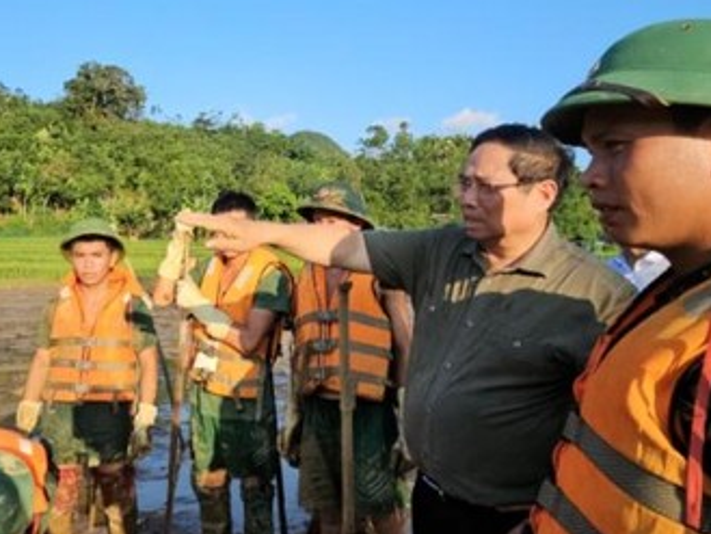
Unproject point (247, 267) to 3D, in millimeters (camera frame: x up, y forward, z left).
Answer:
(2, 4972, 732)

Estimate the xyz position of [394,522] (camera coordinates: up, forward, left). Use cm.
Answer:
(-149, 446, -22)

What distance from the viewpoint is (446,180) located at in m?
64.4

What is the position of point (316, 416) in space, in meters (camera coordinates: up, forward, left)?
(-0.92, 4.65, 0.25)

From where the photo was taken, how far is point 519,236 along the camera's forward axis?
2.73 metres

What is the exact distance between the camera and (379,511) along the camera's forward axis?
4410mm

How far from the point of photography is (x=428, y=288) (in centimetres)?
298

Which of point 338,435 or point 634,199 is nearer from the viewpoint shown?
point 634,199

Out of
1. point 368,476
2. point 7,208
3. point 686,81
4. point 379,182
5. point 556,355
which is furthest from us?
point 379,182

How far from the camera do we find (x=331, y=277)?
185 inches

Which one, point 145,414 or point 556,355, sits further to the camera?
point 145,414

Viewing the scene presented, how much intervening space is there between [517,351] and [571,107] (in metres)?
1.18

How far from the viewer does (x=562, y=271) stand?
106 inches

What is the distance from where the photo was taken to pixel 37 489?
143 inches

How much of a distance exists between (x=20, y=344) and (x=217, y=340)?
11853 millimetres

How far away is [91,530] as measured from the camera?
19.9ft

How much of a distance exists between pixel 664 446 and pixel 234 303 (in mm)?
3984

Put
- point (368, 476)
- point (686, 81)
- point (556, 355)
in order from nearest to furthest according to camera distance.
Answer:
point (686, 81), point (556, 355), point (368, 476)

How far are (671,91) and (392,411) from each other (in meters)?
3.49

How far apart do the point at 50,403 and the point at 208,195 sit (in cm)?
5011

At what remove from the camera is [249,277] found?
195 inches

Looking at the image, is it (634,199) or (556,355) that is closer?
(634,199)

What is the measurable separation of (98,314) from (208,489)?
1410mm
